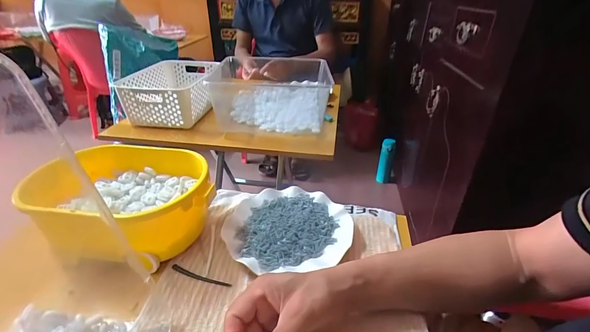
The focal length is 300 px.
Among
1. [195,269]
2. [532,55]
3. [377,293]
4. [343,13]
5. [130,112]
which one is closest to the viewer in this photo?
[377,293]

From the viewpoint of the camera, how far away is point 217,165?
1114 millimetres

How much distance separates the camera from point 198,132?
0.79 m

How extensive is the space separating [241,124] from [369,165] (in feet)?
4.02

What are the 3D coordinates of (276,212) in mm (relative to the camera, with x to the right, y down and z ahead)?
(-29, 73, 473)

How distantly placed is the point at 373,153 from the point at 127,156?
156.9 cm

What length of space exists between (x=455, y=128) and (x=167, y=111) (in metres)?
0.70

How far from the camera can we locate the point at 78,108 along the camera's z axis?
87.30 inches

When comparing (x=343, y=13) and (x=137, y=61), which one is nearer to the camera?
(x=137, y=61)

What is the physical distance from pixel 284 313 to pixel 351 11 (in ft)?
5.80

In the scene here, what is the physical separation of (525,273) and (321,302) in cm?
23.9

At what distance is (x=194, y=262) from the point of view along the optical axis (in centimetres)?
41.1

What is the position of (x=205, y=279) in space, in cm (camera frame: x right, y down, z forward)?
(-11.4, 14.6, 38.7)

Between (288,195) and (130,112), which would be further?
(130,112)

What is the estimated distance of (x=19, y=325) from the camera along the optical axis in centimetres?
29.6

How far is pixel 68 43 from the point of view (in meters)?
1.48

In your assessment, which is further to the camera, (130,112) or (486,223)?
(130,112)

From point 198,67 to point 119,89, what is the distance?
0.28 metres

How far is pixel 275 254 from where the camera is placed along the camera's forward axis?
40.8 centimetres

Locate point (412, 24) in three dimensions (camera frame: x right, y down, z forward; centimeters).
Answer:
(50.5, -60.9, 127.8)

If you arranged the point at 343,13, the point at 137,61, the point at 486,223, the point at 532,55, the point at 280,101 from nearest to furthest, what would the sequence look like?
the point at 532,55
the point at 486,223
the point at 280,101
the point at 137,61
the point at 343,13

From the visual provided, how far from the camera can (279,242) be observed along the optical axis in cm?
42.3

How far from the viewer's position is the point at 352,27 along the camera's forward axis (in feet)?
5.74
